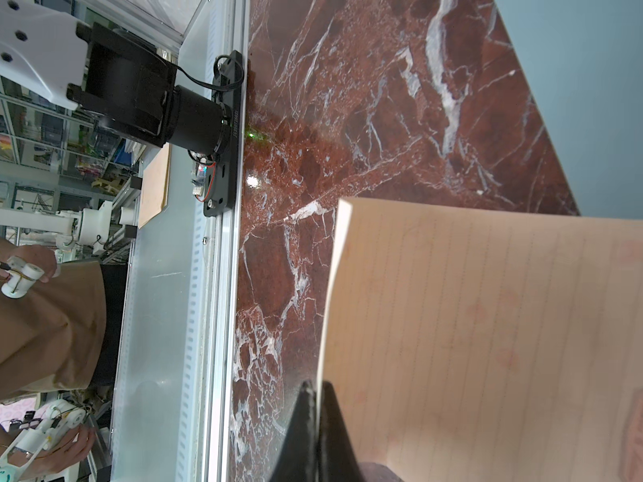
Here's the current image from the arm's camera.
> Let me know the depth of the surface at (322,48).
233 millimeters
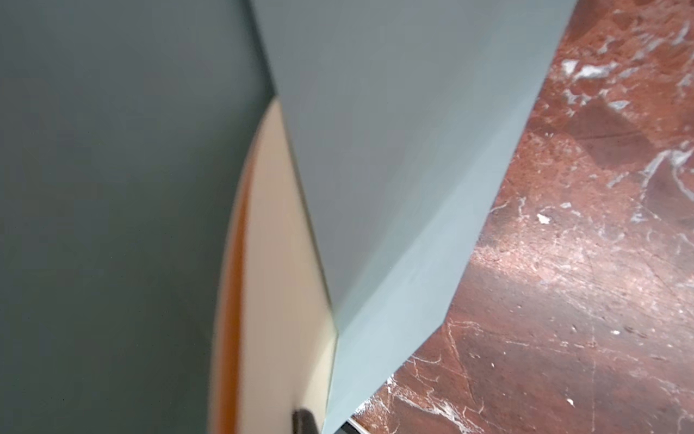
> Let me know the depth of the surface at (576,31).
180 millimeters
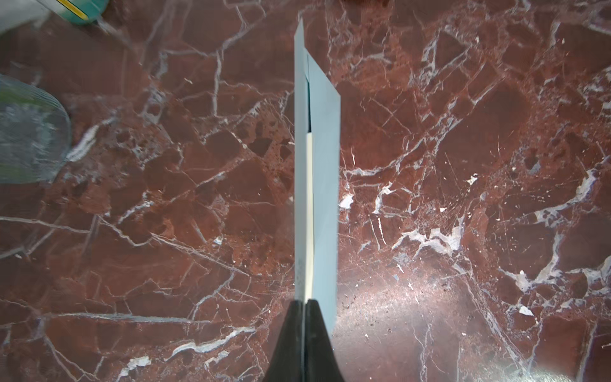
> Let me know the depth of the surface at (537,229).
262 millimeters
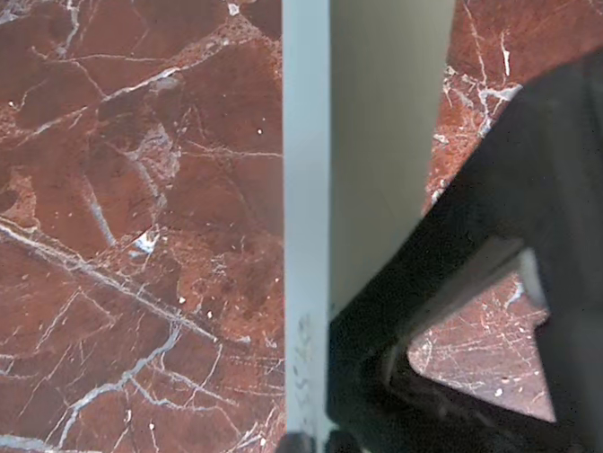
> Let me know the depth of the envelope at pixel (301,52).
74 millimeters
